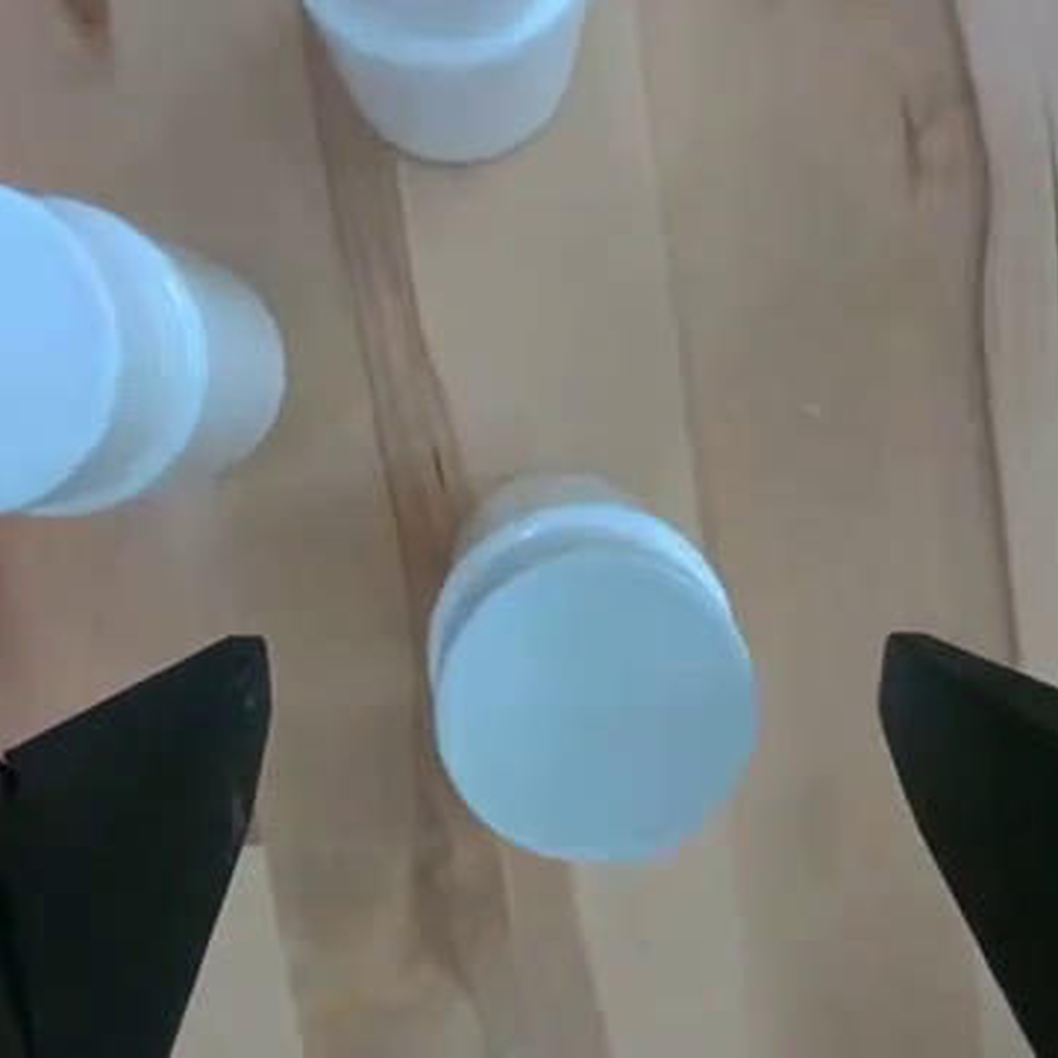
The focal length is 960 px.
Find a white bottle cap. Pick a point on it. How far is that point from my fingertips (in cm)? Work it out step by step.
Where the fingertips would meet: at (601, 684), depth ≈ 10.9 cm
White bottle cap: at (592, 700), depth ≈ 10.5 cm
Ahead = object depth - fingertip depth = 10.5 - 10.9 = -0.4 cm
Right of the fingertips ≈ -0.1 cm
Down from the fingertips ≈ 0.1 cm
Straight-line distance = √(ahead² + right² + down²) = √((-0.4)² + (-0.1)² + 0.1²) = 0.4 cm
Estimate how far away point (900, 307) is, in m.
0.169
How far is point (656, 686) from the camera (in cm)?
10.5
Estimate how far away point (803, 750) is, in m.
0.179
